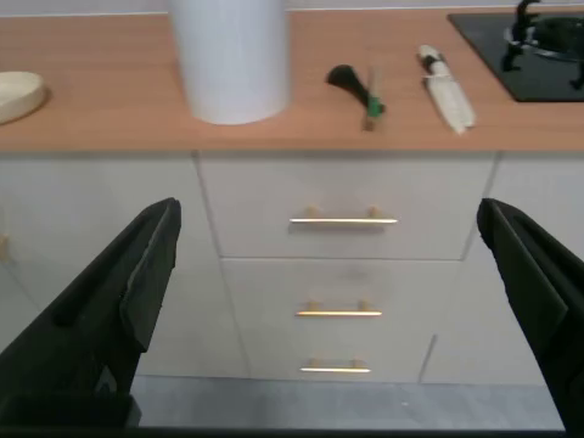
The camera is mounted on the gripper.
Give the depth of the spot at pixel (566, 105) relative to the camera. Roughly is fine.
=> 48 centimeters.
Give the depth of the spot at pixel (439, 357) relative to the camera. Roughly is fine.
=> 81 centimeters.
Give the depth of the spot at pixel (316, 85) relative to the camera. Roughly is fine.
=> 55 centimeters.
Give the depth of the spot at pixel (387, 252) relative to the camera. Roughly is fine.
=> 59 centimeters.
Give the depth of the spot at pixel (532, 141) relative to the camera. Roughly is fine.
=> 44 centimeters.
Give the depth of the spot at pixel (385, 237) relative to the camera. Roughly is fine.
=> 57 centimeters.
